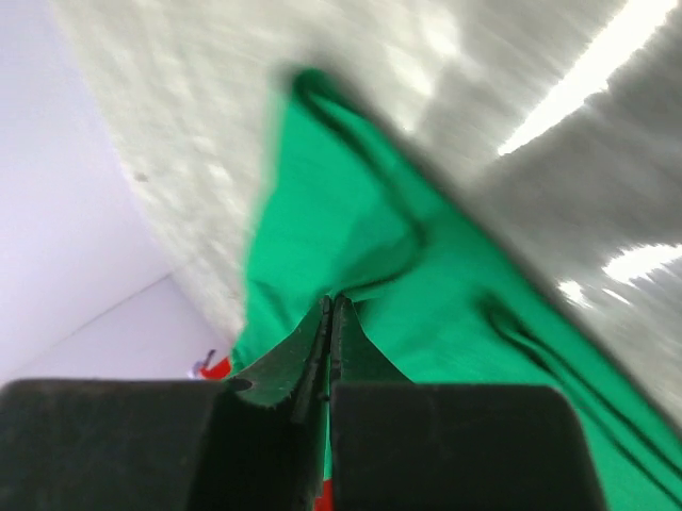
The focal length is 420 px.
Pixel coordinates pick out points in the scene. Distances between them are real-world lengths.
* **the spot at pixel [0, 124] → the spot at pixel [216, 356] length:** 483 millimeters
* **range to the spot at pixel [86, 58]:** 384 millimeters
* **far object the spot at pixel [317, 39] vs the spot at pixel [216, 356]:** The spot at pixel [216, 356]
